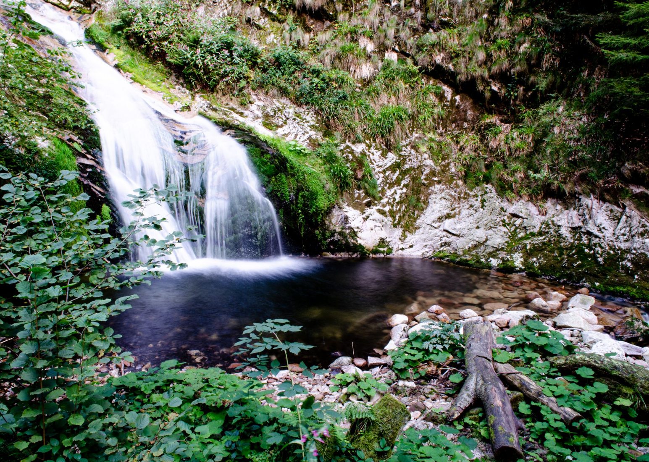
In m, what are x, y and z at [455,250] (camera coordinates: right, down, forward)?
(3.48, 0.51, 7.99)

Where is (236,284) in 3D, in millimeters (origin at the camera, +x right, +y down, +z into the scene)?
(-1722, 1042, 5914)

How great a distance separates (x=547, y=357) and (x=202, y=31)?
36.9ft

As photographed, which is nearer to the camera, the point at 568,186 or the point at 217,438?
the point at 217,438

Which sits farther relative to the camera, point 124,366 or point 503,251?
point 503,251

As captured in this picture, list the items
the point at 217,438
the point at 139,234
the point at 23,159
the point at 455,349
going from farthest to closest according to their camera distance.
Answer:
the point at 139,234 → the point at 23,159 → the point at 455,349 → the point at 217,438

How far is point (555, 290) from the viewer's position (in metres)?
6.01

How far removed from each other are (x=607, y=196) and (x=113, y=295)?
34.0 ft

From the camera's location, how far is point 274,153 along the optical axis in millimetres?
7965

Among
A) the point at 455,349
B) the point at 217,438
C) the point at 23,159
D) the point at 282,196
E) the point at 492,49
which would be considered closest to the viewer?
the point at 217,438

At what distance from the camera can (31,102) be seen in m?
3.66

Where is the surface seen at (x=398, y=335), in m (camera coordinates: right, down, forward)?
(0.98, 1.39, 4.01)

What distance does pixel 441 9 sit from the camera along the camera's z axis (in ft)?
34.8

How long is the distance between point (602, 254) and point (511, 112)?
5144 mm

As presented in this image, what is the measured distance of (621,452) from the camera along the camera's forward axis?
1706mm

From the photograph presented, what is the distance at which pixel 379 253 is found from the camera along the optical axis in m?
8.18

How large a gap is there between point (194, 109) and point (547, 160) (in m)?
9.69

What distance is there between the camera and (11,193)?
148 cm

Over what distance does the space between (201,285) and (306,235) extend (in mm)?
3162

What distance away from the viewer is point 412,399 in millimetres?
2510

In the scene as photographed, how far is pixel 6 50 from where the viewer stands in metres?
3.31

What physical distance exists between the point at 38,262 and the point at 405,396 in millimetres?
2623

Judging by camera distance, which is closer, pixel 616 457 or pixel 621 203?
pixel 616 457
